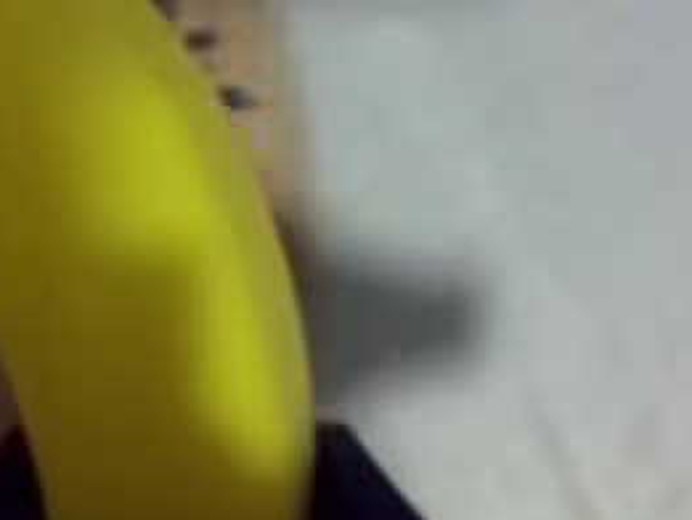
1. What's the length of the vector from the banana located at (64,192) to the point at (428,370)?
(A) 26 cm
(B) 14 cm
(B)
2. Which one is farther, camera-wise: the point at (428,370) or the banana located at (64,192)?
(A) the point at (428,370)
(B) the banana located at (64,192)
(A)
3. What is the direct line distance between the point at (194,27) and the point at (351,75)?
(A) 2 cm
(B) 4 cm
(B)
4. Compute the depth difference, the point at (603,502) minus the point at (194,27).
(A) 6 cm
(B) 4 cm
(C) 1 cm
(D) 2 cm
(A)
